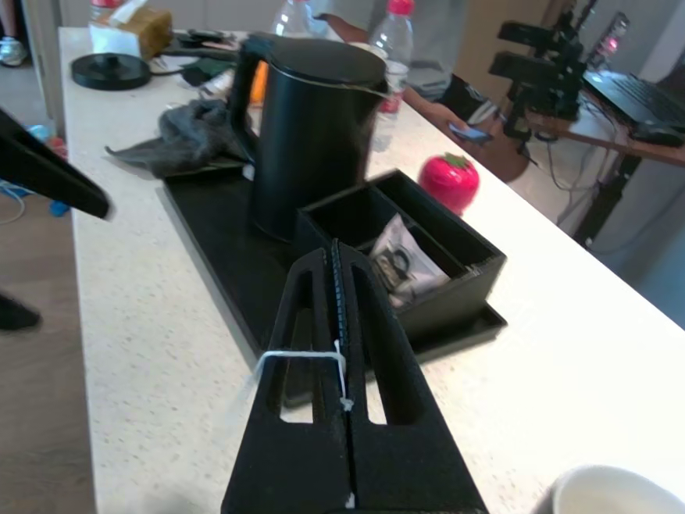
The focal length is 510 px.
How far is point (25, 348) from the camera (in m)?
1.48
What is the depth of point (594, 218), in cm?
137.0
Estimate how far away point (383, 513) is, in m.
0.06
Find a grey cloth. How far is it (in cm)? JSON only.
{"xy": [195, 141], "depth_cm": 69.1}
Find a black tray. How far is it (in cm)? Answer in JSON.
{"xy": [247, 258], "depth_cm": 53.4}
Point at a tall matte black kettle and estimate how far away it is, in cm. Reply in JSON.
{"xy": [309, 151], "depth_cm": 50.2}
